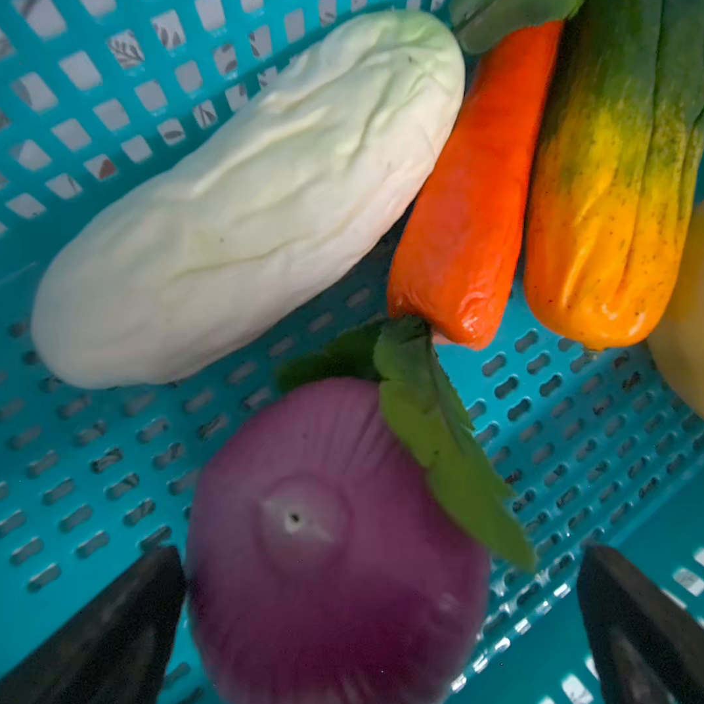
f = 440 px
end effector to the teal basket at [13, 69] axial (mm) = 42
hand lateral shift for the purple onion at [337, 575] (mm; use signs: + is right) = -7
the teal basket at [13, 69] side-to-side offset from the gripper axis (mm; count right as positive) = -74
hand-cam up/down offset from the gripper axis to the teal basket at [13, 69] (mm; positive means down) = -90
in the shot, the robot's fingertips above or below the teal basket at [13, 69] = below
